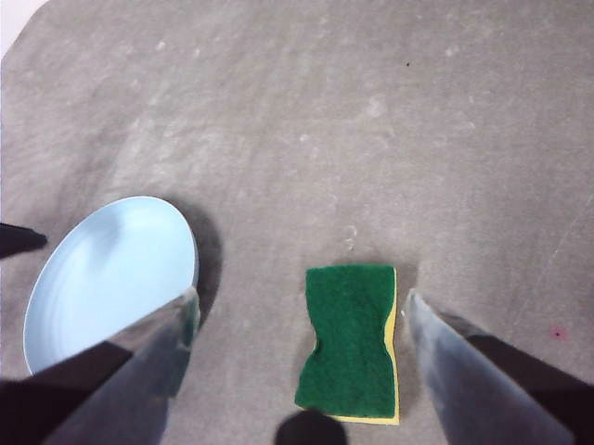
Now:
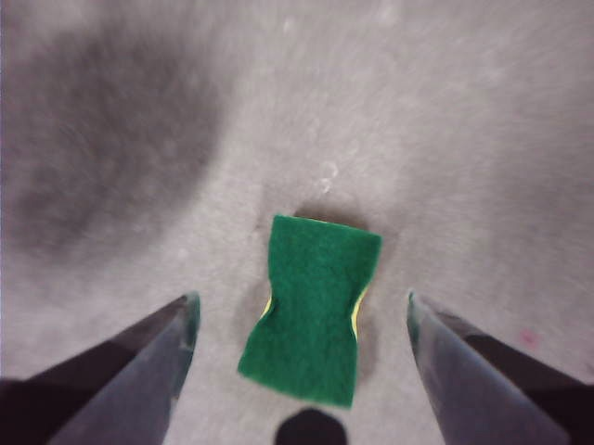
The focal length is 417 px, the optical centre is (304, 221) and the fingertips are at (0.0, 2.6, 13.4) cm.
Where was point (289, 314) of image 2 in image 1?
[330, 346]
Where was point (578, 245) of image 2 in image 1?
[578, 239]
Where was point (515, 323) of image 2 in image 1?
[539, 320]
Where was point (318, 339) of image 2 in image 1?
[355, 360]
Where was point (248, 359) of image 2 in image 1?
[301, 390]
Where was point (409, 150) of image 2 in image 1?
[412, 200]
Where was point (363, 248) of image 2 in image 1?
[379, 278]
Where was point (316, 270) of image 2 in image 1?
[343, 304]
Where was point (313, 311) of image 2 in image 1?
[347, 337]
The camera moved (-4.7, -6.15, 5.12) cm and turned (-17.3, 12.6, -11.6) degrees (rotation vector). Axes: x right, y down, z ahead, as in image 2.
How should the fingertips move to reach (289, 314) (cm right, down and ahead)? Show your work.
Match in image 1: (330, 346)
Lens distortion: small
Corrected for the turn = (330, 346) rotated by (17.3, -12.6, 11.6) degrees = (226, 211)
Shift in y = 211 - 314 = -103 px
Pixels from centre = 211 - 221 = -10 px
Depth = (focal length * move down - pixels from centre * move ahead) / shift = (417 * (-6.15) - (-10) * 5.12) / (-103) = (-2564.55 - (-51.2)) / (-103) = -2513.35 / (-103) = 24.4 cm
Right of the camera = (x - centre x) * depth / focal length = (289 - 304) * 24.4 / 417 = -0.9 cm
Down from the camera = (y - centre y) * depth / focal length = (314 - 221) * 24.4 / 417 = 5.4 cm
From the fingertips = (right, down, depth) - fingertips = (-0.9, 5.4, 24.4) - (0.0, 2.6, 13.4) = (-0.9, 2.8, 11.0) cm
Is that point where the fingertips would close? no
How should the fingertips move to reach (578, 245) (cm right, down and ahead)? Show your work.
Match in image 1: (578, 239)
Lens distortion: small
Corrected for the turn = (578, 239) rotated by (17.3, -12.6, 11.6) degrees = (468, 158)
Shift in x = 468 - 578 = -110 px
Pixels from centre = 468 - 304 = 164 px
Depth = (focal length * move right - pixels from centre * move ahead) / shift = (417 * (-4.7) - 164 * 5.12) / (-110) = (-1959.9 - 839.68) / (-110) = -2799.58 / (-110) = 25.5 cm
Right of the camera ~ 16.6 cm
Down from the camera ~ 1.4 cm
From the fingertips = (right, down, depth) - fingertips = (16.6, 1.4, 25.5) - (0.0, 2.6, 13.4) = (16.6, -1.2, 12.1) cm
Is that point where the fingertips would close? no
